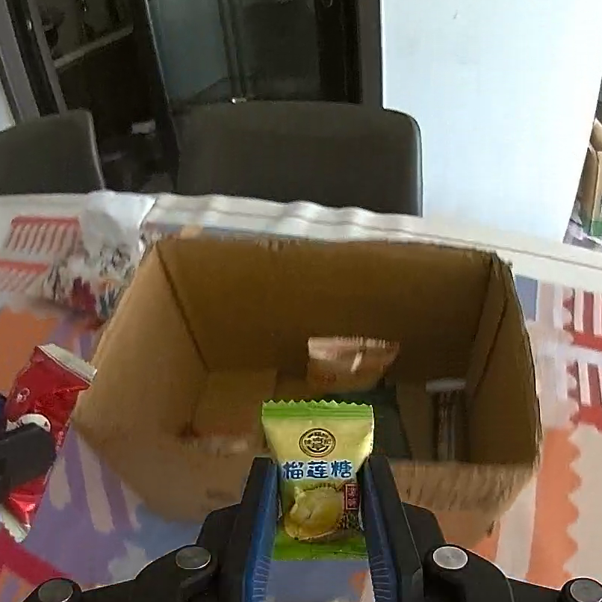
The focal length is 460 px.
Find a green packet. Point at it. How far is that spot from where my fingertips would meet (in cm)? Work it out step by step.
Where the fingertips would meet: at (322, 473), depth ≈ 12.9 cm
Green packet: at (322, 444), depth ≈ 11.8 cm
Ahead = object depth - fingertip depth = 11.8 - 12.9 = -1.1 cm
Right of the fingertips ≈ 0.0 cm
Down from the fingertips ≈ -1.1 cm
Distance = √(ahead² + right² + down²) = √((-1.1)² + 0.0² + (-1.1)²) = 1.6 cm
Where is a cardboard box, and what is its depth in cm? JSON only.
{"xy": [214, 322], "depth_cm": 35.0}
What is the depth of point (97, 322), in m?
0.470
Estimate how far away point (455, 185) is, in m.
1.286
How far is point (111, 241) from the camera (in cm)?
45.7
